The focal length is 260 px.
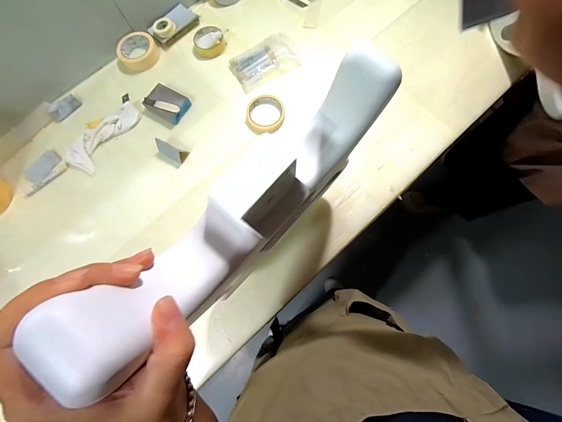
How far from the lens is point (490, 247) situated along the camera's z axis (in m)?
1.188

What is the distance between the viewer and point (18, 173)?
61.3 centimetres

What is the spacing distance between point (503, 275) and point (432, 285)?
340mm

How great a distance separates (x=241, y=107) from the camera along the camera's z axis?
0.649 m

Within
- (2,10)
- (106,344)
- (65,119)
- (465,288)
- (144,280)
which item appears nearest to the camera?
(106,344)

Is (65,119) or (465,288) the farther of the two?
(465,288)

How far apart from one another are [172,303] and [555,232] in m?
1.355

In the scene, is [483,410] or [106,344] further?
[483,410]

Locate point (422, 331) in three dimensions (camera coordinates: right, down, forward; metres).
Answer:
(0.615, 0.521, 1.107)

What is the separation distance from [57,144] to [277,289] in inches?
24.85

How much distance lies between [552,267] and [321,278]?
0.902 meters

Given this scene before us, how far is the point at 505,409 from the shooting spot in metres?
0.158

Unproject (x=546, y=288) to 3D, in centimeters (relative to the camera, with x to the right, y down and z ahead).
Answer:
(108.5, 31.6, 103.7)

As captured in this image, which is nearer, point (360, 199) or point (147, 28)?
point (360, 199)

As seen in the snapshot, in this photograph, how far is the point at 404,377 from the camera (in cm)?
19.2

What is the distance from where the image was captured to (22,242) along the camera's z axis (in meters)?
0.607

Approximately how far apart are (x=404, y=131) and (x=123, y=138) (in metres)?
0.671

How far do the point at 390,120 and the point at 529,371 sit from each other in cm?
139.9

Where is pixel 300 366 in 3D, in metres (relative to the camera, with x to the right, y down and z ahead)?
(0.019, 0.147, 0.244)

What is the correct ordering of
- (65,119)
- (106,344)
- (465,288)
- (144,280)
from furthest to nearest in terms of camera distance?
(465,288) > (65,119) > (144,280) > (106,344)

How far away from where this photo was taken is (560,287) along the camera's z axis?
0.988m

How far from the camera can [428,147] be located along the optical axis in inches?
22.80

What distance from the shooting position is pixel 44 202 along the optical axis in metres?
0.597
